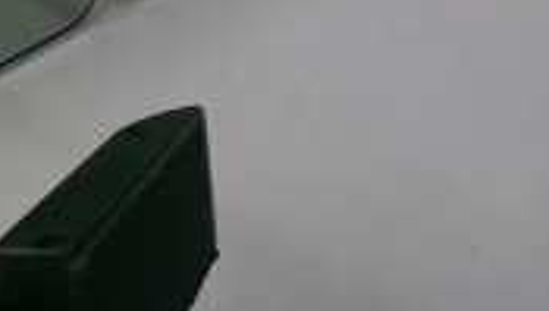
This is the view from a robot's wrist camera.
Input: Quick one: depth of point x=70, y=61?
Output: roughly 0.190 m
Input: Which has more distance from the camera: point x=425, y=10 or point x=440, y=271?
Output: point x=425, y=10
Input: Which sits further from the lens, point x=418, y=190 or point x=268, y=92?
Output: point x=268, y=92
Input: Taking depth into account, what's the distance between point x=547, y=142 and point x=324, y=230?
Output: roughly 0.059 m
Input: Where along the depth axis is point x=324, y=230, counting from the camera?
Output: roughly 0.147 m
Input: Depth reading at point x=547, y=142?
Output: roughly 0.158 m
